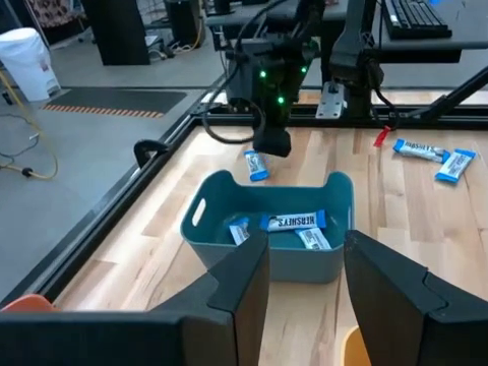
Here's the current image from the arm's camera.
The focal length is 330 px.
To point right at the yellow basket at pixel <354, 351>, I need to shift 54 millimeters to the right and 168 millimeters down.
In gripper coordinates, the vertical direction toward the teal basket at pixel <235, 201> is down.
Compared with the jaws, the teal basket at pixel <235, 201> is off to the left.
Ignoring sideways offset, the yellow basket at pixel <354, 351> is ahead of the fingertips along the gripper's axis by 114 millimeters.
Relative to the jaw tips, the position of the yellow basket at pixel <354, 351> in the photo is lower.
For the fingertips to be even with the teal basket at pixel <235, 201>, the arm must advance 359 millimeters.
